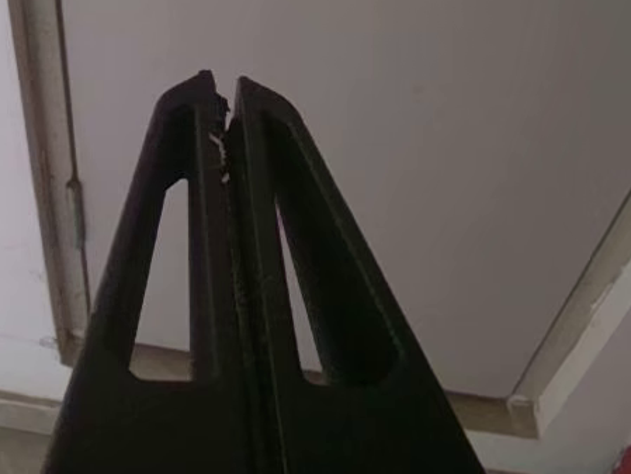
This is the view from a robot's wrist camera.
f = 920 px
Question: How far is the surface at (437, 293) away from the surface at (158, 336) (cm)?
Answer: Approx. 32.9 centimeters

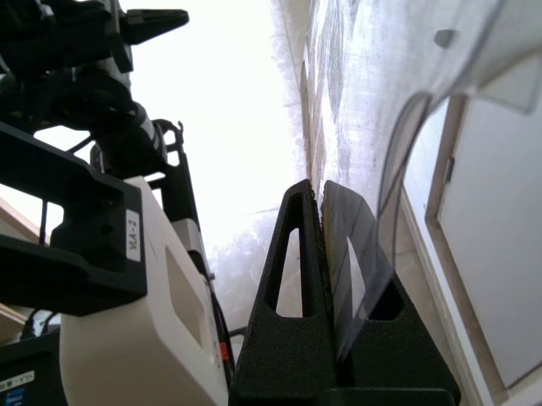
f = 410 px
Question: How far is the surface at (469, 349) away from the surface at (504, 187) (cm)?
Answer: Approx. 52.3 centimeters

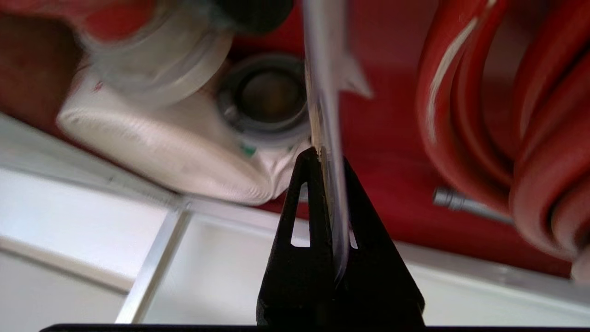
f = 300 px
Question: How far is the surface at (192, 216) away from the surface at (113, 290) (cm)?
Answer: Approx. 22.4 centimeters

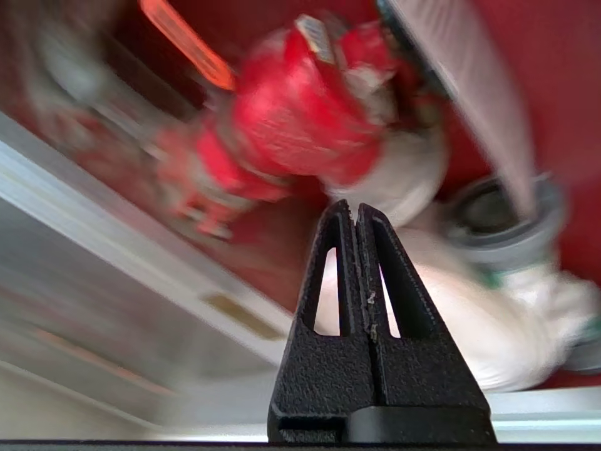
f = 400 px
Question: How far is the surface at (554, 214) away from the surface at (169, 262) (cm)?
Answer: Approx. 33.0 centimeters

